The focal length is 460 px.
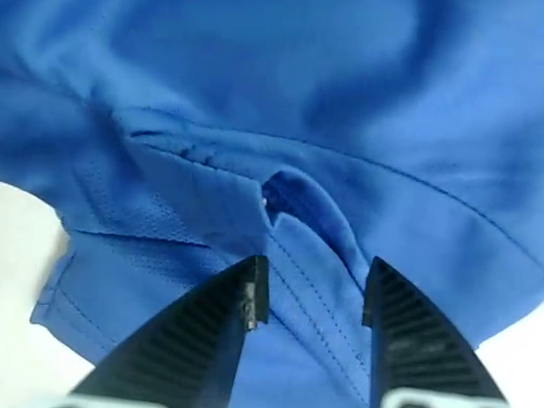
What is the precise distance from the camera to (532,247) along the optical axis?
133mm

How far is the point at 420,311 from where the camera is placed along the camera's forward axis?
0.338ft

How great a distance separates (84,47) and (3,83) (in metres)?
0.024

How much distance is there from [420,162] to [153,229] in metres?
0.080

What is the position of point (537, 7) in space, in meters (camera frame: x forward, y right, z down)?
(0.112, 0.066, -0.049)

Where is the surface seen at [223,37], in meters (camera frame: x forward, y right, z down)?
(0.122, -0.013, -0.043)

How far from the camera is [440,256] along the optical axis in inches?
5.42

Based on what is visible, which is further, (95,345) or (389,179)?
(95,345)

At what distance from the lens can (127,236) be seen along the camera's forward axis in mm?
140

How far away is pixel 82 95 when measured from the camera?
12.3 cm

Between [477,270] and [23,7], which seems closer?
[23,7]

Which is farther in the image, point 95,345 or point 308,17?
point 95,345

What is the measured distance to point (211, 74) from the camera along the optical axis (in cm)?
12.5

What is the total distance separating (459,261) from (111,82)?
0.111 m

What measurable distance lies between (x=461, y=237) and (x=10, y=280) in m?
0.140

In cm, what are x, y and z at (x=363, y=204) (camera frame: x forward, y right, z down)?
(13.0, 2.6, 0.0)

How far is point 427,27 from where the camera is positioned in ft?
0.379

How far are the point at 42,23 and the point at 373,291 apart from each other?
0.105 m

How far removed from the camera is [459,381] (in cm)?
8.2

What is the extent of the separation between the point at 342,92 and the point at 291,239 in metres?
0.043

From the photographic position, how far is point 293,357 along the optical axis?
5.79 inches
